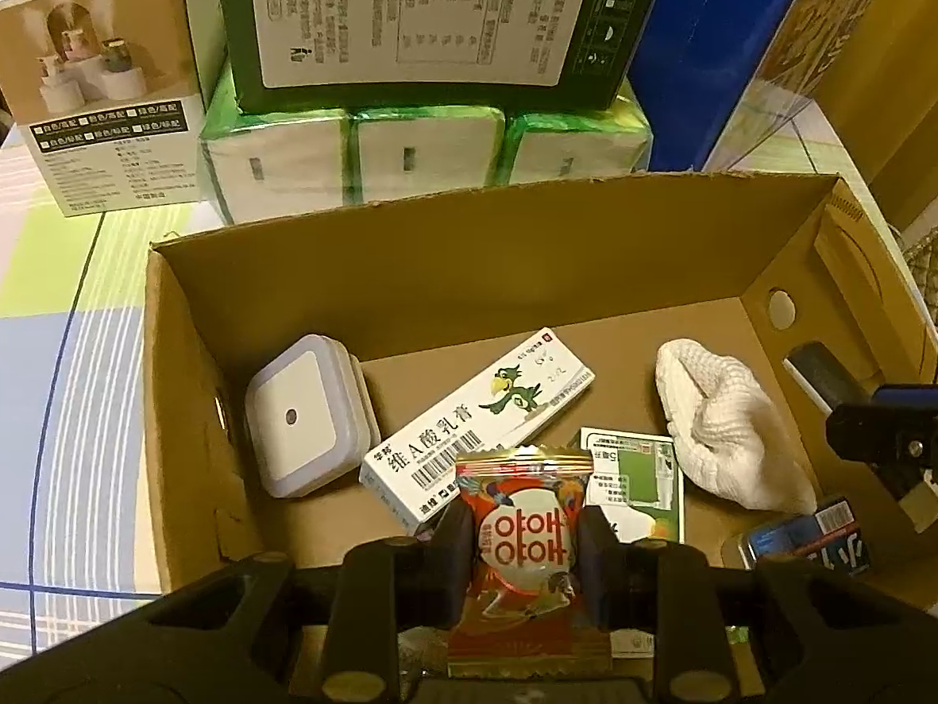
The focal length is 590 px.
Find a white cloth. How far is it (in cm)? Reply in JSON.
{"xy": [727, 418], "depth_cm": 26.9}
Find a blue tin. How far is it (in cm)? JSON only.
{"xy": [815, 537], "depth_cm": 29.3}
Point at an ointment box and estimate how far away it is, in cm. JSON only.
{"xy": [481, 418], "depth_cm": 28.0}
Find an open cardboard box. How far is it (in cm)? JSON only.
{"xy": [465, 251], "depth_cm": 25.4}
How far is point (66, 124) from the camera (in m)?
0.248
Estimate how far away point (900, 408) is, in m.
0.160
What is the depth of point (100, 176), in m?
0.295
